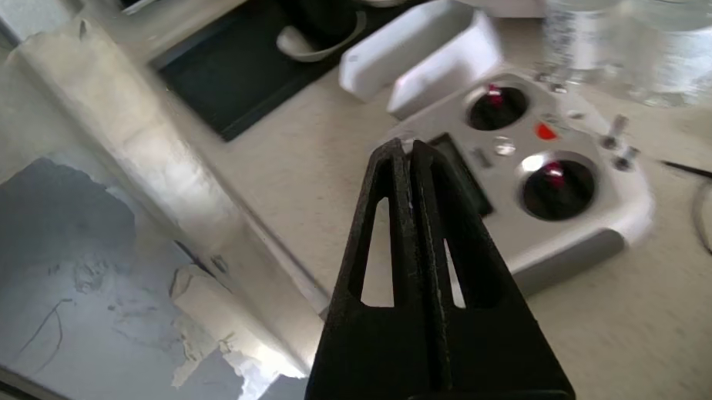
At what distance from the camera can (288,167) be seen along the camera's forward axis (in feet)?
1.636

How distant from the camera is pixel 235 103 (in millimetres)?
601

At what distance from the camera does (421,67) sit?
450mm

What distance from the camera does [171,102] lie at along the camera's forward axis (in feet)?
2.115

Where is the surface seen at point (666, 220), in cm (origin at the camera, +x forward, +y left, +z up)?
(34.2, -21.6, -1.4)

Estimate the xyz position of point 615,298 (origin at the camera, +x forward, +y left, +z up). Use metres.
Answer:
(0.318, -0.166, -0.063)

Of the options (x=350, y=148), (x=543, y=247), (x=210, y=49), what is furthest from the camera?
(x=210, y=49)

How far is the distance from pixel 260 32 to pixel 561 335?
56.1 cm

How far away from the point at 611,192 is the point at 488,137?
0.095 meters

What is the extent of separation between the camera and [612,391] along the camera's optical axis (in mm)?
285

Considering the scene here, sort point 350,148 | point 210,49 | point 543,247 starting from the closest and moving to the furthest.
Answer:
point 543,247, point 350,148, point 210,49

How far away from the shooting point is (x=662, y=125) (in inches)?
15.76

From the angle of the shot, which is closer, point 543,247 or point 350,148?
point 543,247

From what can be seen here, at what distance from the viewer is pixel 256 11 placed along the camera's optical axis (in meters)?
0.734

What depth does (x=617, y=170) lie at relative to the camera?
1.060 feet

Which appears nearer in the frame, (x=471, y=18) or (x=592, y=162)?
(x=592, y=162)

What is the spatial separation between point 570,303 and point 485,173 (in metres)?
0.102

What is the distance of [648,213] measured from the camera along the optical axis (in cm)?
31.4

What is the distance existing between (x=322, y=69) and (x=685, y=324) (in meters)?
0.442

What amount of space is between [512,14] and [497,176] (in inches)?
9.27

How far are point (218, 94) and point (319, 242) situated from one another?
29.9cm

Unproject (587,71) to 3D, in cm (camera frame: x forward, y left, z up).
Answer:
(44.0, -20.9, 11.6)

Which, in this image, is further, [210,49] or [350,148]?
[210,49]
